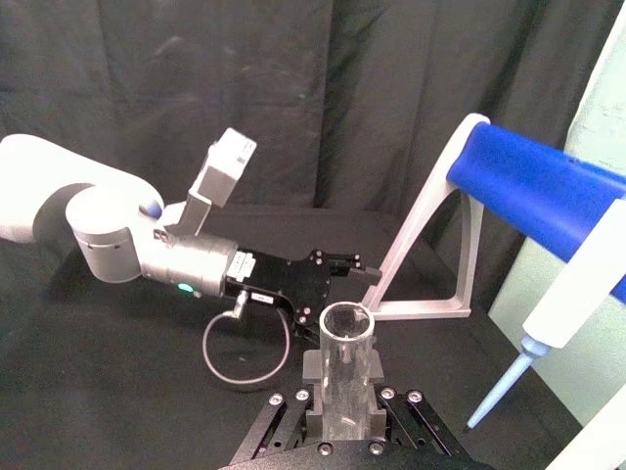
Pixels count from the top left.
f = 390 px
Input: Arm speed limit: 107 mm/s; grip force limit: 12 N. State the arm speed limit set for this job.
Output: 107 mm/s
Input: At what distance from the camera does the spot at pixel (x=223, y=402) appear? Round it.
Output: 15 inches
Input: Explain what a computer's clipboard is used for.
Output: It temporarily holds copied or cut data so that it can be pasted elsewhere.
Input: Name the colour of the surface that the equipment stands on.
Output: Black
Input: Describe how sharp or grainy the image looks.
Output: Fairly clear, slightly grainy
Input: What's the range from the camera to the test tube @ (x=346, y=372)? Round it.
Output: 5 inches
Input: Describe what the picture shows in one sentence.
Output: A gripper holds a clear glass tube upright in front of a white and silver robot arm, with a blue and white stand and a pipette-like tool on the right, against black fabric.
